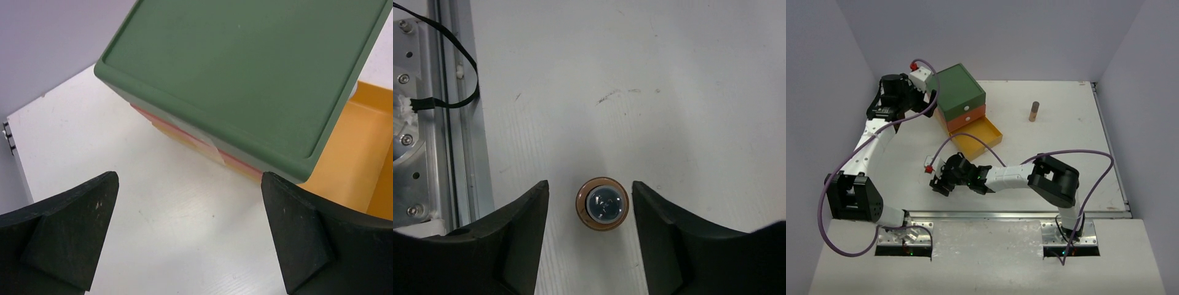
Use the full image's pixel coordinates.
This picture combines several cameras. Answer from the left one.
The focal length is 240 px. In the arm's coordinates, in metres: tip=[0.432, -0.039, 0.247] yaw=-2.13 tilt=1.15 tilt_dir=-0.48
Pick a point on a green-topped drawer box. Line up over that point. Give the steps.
Green-topped drawer box: pixel (258, 74)
Where the gripper would land: (222, 200)
Gap right in the picture ≈ 0.049 m
Gap up in the picture ≈ 0.085 m
Picture right, in the arm's axes = (cos(yaw), sin(yaw)) = (cos(-2.13), sin(-2.13)) = (-0.531, -0.848)
Picture up, in the arm's axes = (-sin(yaw), cos(yaw)) = (0.848, -0.531)
Move = gap right × picture right + gap up × picture up = 0.049 × (-0.531, -0.848) + 0.085 × (0.848, -0.531) = (0.046, -0.087) m
New position = tip + move = (0.432, -0.039) + (0.046, -0.087) = (0.478, -0.126) m
Length of the move = √(0.046² + (-0.087)²) = 0.098 m
Lined up before moving (within 0.02 m)? 0.098 ≥ 0.02, so no
